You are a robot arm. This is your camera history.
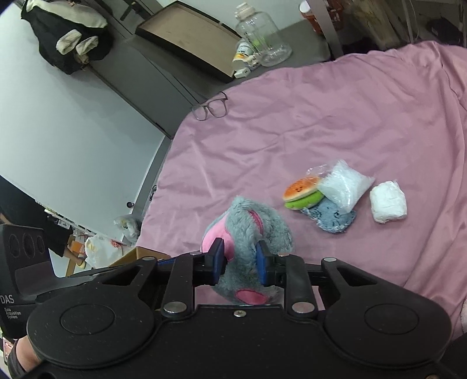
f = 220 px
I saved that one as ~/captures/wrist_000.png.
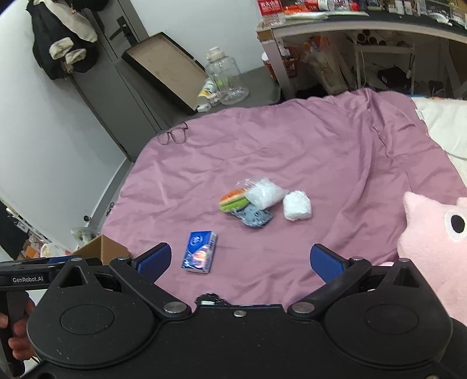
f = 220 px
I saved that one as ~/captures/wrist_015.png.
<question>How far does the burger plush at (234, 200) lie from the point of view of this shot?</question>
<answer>15.1 inches</answer>
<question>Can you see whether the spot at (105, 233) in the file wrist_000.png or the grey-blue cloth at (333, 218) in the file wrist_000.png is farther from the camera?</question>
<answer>the spot at (105, 233) in the file wrist_000.png</answer>
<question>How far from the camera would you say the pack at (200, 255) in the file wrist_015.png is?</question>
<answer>13.9 inches</answer>
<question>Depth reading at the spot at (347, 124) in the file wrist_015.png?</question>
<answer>17.5 inches</answer>
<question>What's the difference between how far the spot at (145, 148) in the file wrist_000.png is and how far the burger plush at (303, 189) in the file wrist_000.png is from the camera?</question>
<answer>50.4 inches</answer>
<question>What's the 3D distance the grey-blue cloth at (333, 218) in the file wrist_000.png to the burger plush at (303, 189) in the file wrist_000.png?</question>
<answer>2.1 inches</answer>
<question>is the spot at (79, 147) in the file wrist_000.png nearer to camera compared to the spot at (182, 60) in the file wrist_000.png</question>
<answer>no</answer>
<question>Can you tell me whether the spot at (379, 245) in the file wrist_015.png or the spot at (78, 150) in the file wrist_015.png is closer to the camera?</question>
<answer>the spot at (379, 245) in the file wrist_015.png</answer>
